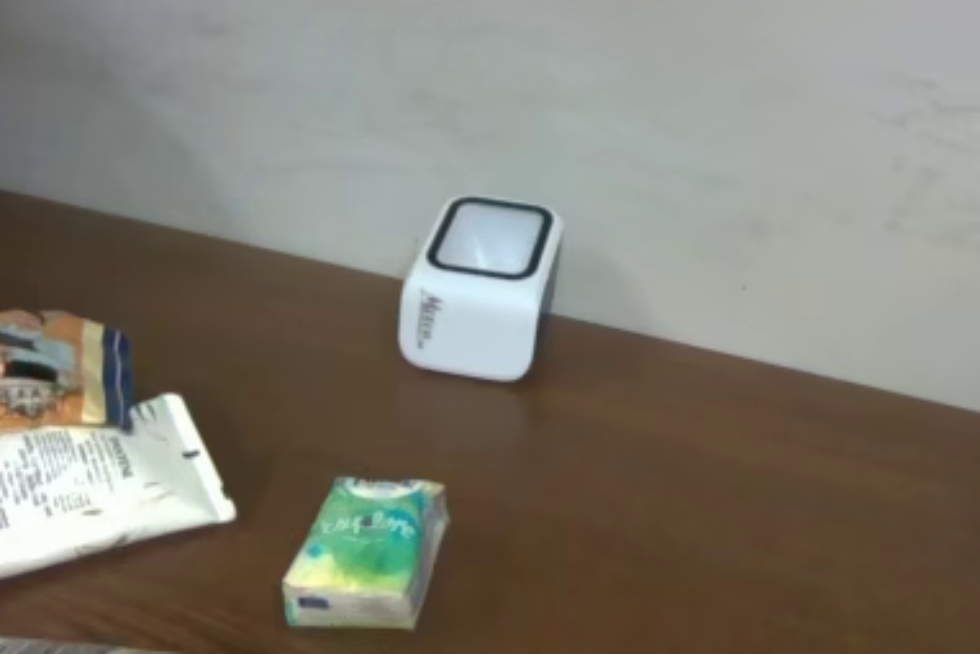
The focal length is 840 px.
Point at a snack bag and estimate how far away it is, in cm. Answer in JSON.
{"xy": [16, 370], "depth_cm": 37.4}
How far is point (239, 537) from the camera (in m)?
0.39
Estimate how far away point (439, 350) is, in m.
0.55
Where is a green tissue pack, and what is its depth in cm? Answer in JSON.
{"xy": [363, 565], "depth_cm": 33.3}
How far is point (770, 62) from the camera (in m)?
0.55
